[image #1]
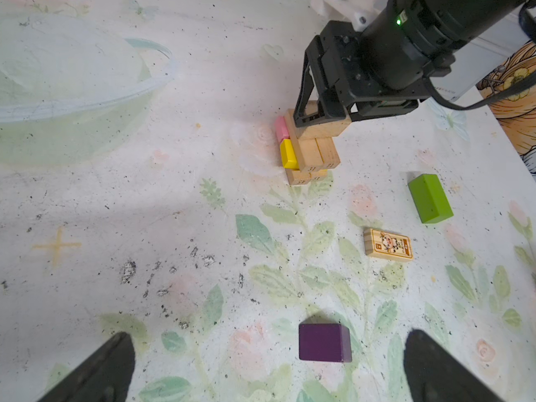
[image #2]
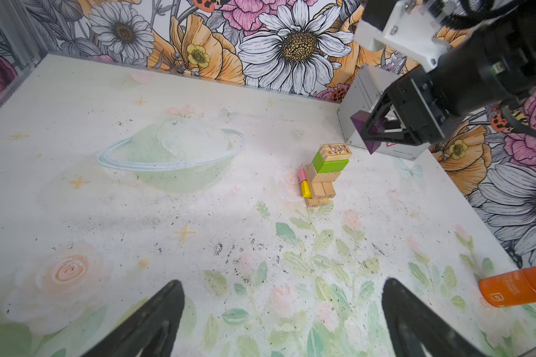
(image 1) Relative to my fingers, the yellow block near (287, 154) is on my right.
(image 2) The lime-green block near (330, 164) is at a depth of 388 mm.
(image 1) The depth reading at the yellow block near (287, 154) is 326 mm.
